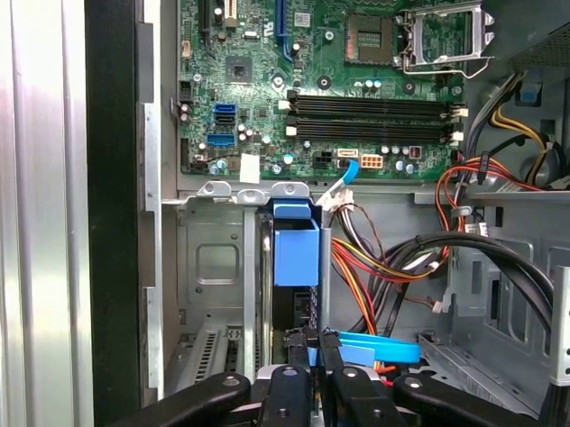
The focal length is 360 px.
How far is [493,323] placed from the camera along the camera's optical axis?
0.276 metres

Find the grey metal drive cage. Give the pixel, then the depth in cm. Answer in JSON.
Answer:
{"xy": [209, 268], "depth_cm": 31.4}

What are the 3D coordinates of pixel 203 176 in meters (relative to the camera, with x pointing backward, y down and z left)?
(-0.298, -0.031, 0.068)

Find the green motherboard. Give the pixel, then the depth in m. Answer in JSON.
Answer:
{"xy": [340, 78], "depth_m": 0.301}

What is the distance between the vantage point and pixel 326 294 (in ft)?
0.579

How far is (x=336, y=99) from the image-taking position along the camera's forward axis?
0.974 ft

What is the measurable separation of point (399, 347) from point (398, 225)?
0.173 meters

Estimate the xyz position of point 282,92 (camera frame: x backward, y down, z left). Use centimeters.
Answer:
(-29.7, -10.1, 0.2)

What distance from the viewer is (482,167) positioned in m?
0.276

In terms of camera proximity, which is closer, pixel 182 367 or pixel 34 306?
pixel 182 367

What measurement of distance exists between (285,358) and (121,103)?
0.134 meters

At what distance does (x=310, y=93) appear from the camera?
299 mm

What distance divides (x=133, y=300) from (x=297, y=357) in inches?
2.74

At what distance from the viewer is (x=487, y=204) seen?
27.9 centimetres

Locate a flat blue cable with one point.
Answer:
(375,349)

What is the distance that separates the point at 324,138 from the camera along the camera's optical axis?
0.297 m

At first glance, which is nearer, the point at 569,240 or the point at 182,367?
the point at 569,240

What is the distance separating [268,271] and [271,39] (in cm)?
21.2

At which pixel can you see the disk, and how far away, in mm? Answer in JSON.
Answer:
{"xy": [294, 245], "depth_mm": 164}

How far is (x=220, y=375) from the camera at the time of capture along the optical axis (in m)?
0.105

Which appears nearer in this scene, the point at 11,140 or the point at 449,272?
the point at 449,272
